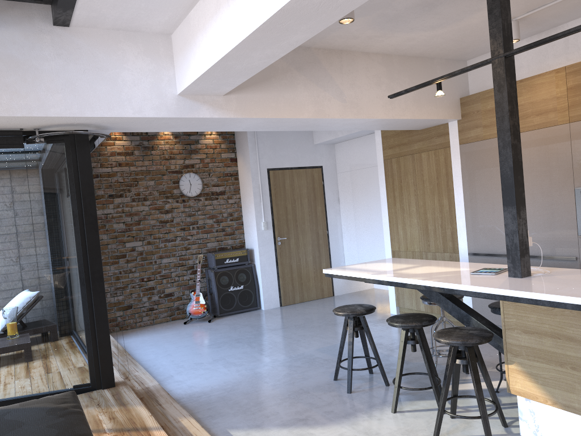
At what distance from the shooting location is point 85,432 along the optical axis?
2.31 m

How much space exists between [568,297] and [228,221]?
578 centimetres

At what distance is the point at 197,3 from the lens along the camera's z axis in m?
3.25

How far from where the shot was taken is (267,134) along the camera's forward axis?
25.2 feet

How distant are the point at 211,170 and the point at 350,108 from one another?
3596 mm

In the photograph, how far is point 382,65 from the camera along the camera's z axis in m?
4.76

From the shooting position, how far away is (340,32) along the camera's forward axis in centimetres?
407

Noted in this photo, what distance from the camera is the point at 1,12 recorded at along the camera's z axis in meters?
3.24

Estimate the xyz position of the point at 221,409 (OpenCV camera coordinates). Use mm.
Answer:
(-531, 1414, 3872)

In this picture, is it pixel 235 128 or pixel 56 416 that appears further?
pixel 235 128

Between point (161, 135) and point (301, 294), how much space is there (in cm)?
320

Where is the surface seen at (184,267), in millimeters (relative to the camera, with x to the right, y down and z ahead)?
(-1573, 615, 7480)

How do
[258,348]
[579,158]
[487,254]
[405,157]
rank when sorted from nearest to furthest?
[579,158] < [487,254] < [258,348] < [405,157]

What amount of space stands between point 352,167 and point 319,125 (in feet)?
10.5

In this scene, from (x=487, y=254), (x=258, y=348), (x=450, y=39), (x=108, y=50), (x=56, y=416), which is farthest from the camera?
(x=258, y=348)

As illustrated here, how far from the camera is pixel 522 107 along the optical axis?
464 centimetres

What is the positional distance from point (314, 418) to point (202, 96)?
2530 millimetres

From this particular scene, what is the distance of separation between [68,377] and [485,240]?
13.3 feet

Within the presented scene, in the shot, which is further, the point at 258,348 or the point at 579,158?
the point at 258,348

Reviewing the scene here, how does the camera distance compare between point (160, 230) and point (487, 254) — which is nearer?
point (487, 254)

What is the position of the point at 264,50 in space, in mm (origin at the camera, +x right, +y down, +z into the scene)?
(-151, -1023, 2945)

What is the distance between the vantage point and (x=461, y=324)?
561cm

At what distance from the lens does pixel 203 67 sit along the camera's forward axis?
3265 mm
